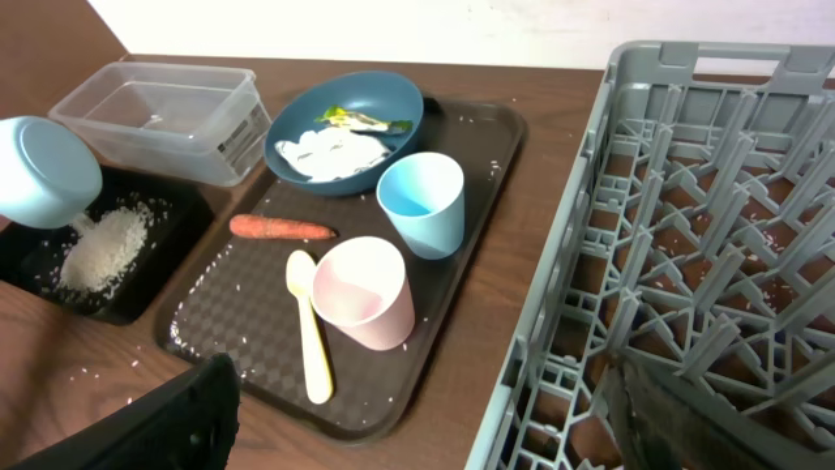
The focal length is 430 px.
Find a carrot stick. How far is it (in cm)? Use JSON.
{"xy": [248, 226], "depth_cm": 47.0}
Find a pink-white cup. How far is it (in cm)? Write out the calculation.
Position in the image: (360, 295)
Edges: (314, 305), (409, 286)
Span in pixels = sqrt((409 - 314)**2 + (305 - 286)**2) = 97 px
True span ~ 7.5 cm
Distance from the camera = focal length * true span / span in pixels = 430 * 7.5 / 97 = 33.2 cm
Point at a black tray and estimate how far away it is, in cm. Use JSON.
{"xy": [222, 319], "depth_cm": 43.3}
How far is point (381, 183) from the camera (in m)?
0.377
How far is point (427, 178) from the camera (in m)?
0.394
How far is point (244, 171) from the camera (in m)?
0.561
